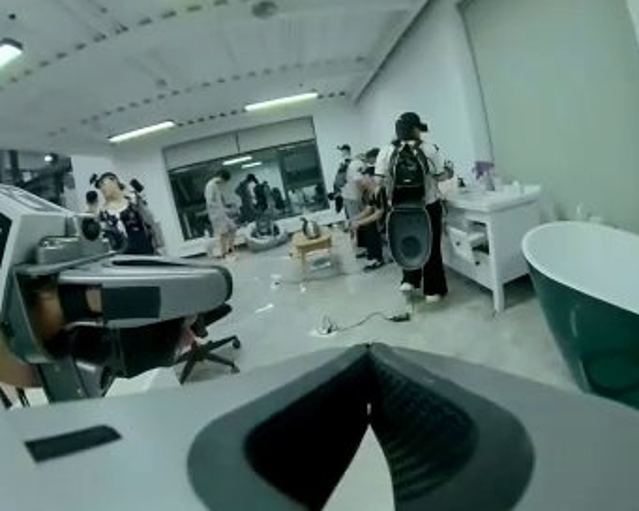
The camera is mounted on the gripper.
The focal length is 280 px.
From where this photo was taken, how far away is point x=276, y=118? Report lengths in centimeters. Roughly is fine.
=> 458 cm
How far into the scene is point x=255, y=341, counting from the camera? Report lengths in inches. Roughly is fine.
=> 90 in
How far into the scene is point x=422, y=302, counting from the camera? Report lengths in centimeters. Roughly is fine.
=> 219 cm
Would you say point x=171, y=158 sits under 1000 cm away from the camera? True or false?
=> true
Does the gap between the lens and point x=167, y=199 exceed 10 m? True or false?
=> false
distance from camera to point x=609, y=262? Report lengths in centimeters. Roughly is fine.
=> 97 cm
